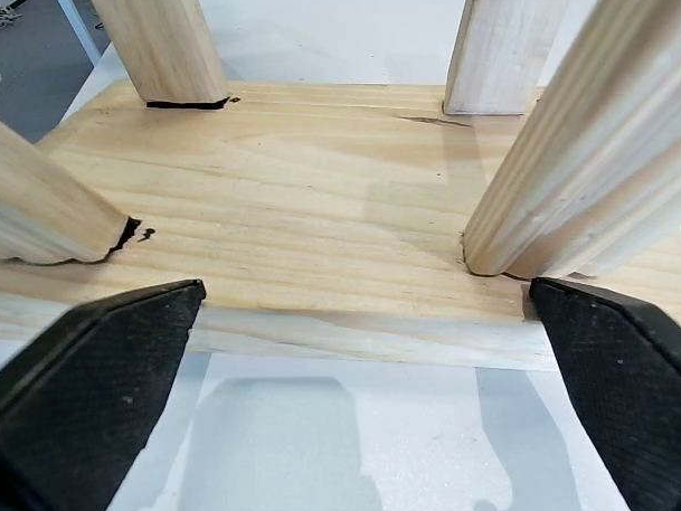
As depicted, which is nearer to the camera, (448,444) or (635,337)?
(635,337)

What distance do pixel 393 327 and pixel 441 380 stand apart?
0.042 meters

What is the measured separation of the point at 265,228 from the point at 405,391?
76mm

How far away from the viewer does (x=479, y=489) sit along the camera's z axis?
0.332ft

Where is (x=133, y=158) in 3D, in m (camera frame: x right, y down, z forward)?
(-0.082, -0.038, 0.142)

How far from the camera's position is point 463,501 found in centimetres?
9.9

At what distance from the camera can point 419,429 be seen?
113mm

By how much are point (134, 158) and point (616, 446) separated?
17.5cm

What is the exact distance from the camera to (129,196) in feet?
0.416

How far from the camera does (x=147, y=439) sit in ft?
0.251

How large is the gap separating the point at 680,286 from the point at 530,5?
0.375 feet

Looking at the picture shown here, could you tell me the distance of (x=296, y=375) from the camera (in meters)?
0.128

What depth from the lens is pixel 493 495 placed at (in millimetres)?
100

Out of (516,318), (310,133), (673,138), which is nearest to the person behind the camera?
(673,138)

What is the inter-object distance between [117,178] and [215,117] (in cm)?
5.7

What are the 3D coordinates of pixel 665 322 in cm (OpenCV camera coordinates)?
(6.1, 1.3, 6.0)

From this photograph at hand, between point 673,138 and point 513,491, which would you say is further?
point 513,491

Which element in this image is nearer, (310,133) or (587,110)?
(587,110)

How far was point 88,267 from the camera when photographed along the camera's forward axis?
0.107 m

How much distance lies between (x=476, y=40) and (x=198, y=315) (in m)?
0.150

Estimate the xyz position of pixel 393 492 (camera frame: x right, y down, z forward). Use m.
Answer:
(0.016, 0.075, 0.103)

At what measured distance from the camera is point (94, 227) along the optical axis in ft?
0.342

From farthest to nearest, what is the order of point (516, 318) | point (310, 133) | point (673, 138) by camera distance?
1. point (310, 133)
2. point (516, 318)
3. point (673, 138)
